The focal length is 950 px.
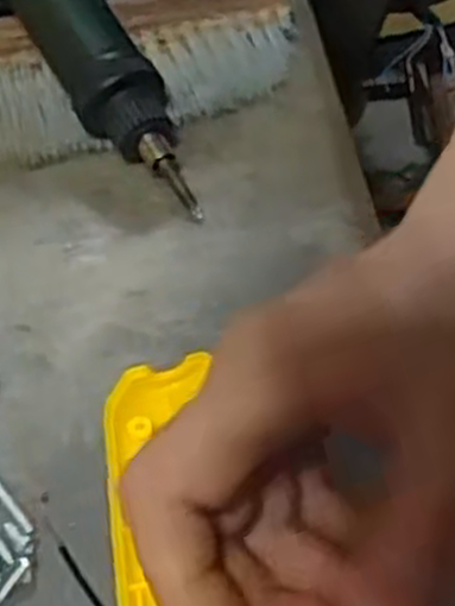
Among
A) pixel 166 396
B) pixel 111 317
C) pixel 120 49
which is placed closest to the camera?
pixel 166 396

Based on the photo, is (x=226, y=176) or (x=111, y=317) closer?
(x=111, y=317)

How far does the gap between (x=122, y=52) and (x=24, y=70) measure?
3.39 inches

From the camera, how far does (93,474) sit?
325 millimetres

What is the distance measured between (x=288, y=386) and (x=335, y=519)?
62 mm

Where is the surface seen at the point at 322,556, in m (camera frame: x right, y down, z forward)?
(0.023, 0.061, 0.235)

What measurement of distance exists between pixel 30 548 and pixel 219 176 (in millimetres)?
198

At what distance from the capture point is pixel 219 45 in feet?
1.643

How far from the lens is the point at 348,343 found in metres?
0.203

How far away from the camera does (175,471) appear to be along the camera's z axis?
196mm

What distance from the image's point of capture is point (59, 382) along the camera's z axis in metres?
0.354

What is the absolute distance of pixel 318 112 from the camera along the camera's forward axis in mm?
466

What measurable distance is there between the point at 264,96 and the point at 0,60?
0.138 meters

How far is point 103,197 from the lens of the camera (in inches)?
16.81

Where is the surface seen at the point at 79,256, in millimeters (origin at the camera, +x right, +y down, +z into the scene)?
(-62, -20, 403)

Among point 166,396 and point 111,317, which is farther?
point 111,317

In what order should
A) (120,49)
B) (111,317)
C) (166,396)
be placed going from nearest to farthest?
1. (166,396)
2. (111,317)
3. (120,49)

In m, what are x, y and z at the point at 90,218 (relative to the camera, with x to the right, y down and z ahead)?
(-0.059, -0.038, 0.418)

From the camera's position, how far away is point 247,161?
0.447 m

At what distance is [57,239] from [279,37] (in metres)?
0.184

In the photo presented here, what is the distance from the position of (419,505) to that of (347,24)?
1.037m

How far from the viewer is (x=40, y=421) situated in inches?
13.42
